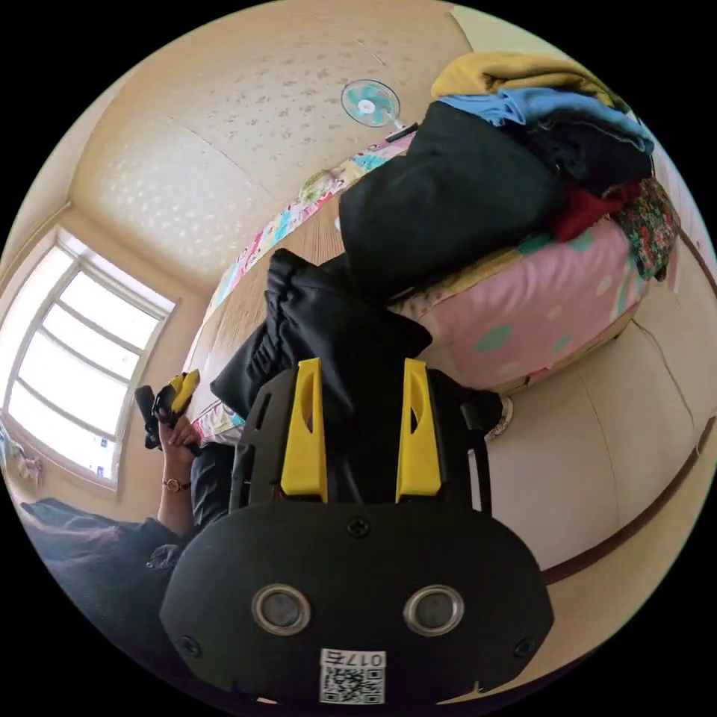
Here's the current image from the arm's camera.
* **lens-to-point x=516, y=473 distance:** 0.534 metres
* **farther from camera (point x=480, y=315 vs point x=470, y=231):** point x=480, y=315
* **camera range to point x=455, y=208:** 0.196 metres
